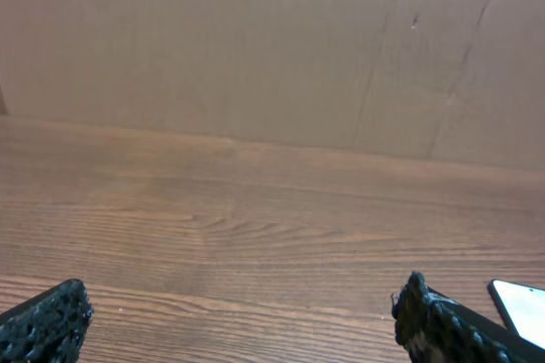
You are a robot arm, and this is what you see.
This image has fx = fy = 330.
Find the depth of the phone. [m] Answer in JSON. -> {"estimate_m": 0.308}
Calculate the tool-frame translation, excluding approach, that aligns the gripper with the phone. [m] Answer in JSON. Count right and up as positive. -> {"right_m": 0.271, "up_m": -0.171}
